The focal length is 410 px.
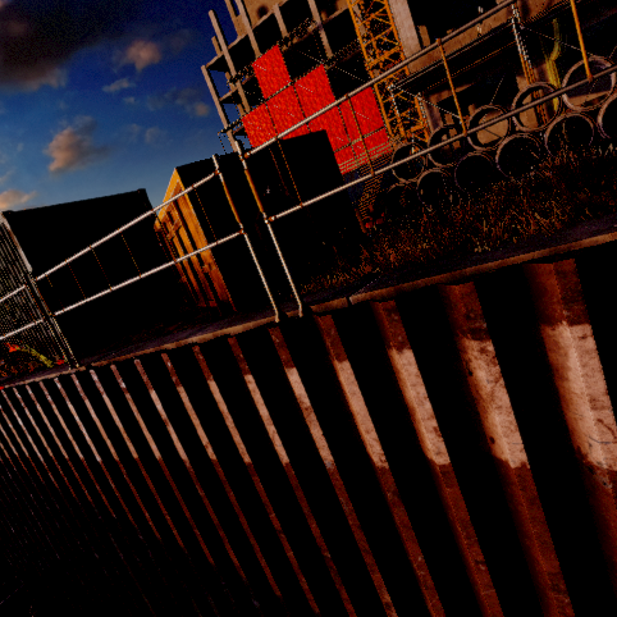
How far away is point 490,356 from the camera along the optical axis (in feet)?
7.65

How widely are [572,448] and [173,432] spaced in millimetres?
3777

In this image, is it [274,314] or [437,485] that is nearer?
[437,485]

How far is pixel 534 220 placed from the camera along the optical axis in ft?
9.77

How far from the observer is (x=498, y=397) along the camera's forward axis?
2389 mm

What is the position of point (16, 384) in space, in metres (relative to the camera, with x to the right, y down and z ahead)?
(-4.86, 1.28, 7.20)

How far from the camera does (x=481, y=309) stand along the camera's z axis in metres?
2.27

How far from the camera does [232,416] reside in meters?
3.90

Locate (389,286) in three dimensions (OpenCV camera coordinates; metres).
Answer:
(0.60, -0.16, 2.97)

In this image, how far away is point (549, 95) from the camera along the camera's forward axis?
2022 millimetres

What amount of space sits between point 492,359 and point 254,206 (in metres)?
3.21

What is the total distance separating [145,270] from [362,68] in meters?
44.8

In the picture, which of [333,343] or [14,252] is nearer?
[333,343]

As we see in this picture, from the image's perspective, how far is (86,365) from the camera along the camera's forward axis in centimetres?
566

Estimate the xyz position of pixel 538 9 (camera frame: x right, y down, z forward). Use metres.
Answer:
(7.85, -10.17, 13.53)

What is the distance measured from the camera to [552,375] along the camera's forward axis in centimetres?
231

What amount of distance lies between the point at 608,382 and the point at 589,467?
631 mm

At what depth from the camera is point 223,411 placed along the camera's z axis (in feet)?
12.9

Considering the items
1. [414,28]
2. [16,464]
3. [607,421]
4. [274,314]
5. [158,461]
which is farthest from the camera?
[414,28]

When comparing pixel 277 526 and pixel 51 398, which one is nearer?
pixel 277 526

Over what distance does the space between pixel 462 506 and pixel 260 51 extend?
5259cm

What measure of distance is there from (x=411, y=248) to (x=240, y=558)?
4.02 m

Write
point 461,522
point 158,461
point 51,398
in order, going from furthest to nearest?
point 51,398
point 158,461
point 461,522
